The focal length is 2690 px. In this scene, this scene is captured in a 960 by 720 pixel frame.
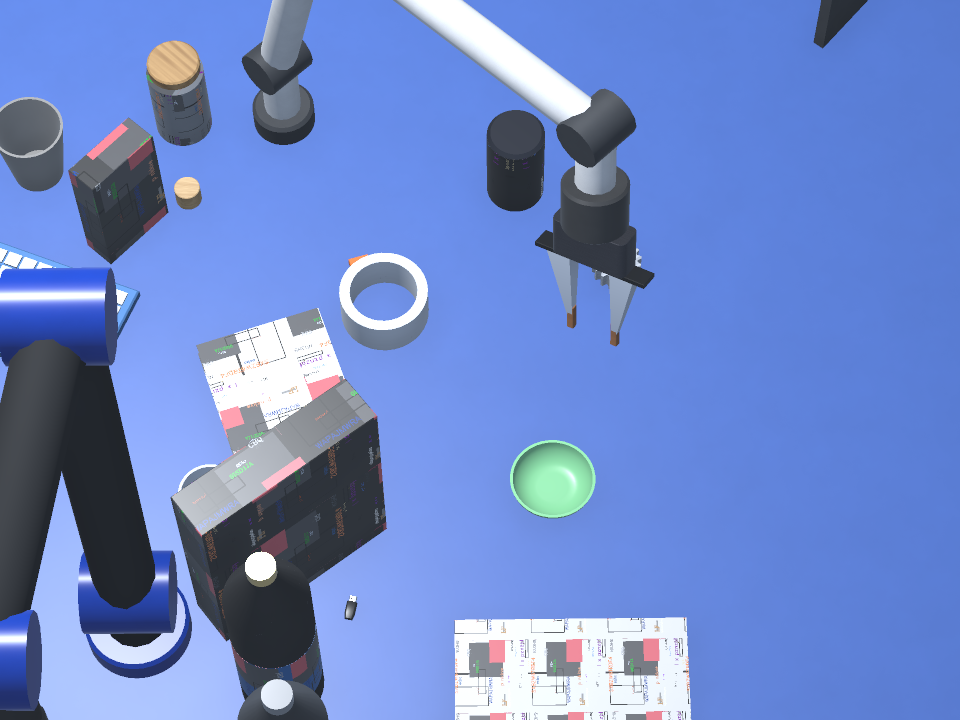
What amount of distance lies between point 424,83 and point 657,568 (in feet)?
2.229

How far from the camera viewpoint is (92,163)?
2.966 meters

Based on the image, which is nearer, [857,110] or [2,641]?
[2,641]

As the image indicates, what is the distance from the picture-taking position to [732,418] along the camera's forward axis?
3000 mm

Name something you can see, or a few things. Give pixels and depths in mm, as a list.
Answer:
- jar (178, 93): 3068 mm
- box (119, 190): 3000 mm

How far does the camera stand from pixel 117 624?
108.78 inches

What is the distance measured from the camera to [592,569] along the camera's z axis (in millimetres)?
2916

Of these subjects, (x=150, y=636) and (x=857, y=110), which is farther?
(x=857, y=110)

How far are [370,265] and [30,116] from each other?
1.441ft

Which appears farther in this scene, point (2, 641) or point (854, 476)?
point (854, 476)

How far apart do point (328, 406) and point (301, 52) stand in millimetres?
536

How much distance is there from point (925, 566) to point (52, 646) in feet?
3.095

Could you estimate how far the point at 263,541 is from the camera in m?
2.743

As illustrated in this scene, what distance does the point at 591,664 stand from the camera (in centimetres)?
283.3

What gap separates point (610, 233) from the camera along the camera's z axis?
2761mm

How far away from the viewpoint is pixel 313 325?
9.953 ft

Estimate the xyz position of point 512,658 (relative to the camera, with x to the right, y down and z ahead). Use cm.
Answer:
(3.4, 31.4, 283.7)

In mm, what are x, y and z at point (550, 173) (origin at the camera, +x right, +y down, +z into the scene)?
(82, -218, 3151)
